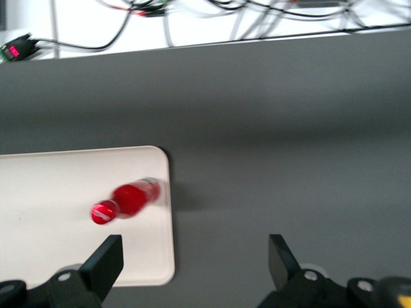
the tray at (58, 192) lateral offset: Left 290 millimeters.
